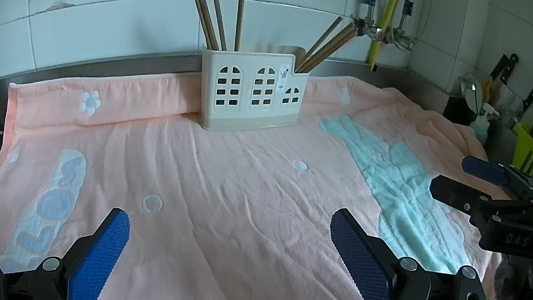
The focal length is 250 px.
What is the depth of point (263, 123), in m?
0.459
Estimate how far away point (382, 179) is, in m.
0.358
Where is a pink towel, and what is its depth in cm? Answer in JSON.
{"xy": [230, 271], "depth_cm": 22.7}
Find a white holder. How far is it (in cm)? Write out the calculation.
Location: (253, 87)
Endpoints: (254, 44), (254, 128)
Apparent size = 128 - 44 = 84 px
Real size ≈ 15.2 cm
Depth = focal length * real size / apparent size = 250 * 15.2 / 84 = 45.2 cm
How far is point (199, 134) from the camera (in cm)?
42.6
